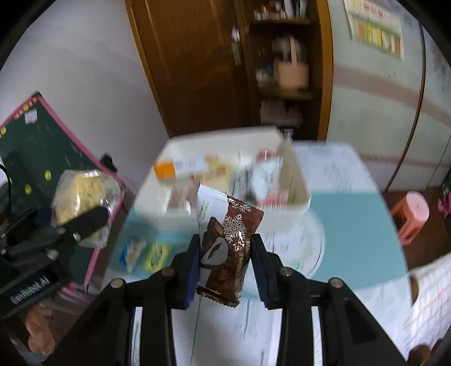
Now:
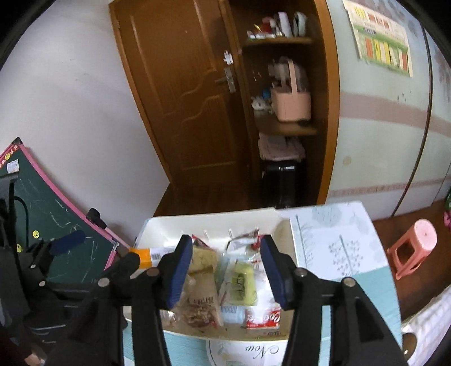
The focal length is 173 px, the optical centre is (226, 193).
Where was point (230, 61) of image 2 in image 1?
[237, 37]
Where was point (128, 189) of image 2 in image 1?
[134, 148]
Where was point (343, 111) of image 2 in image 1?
[336, 81]
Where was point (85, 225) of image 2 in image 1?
[96, 168]
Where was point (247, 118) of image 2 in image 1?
[250, 86]
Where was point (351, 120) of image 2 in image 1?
[344, 90]
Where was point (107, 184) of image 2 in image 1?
[115, 141]
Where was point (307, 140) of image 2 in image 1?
[306, 110]
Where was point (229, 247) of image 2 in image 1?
[239, 160]
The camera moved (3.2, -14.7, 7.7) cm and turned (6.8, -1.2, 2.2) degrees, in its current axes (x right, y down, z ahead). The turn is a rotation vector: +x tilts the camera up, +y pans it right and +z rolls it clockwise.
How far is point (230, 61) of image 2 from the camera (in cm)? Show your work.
In image 1: (237, 37)
Lens distortion: too large to triangulate
Depth ≈ 94.1 cm
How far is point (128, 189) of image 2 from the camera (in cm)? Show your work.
In image 1: (134, 148)
Lens distortion: too large to triangulate
Depth ≈ 113.2 cm
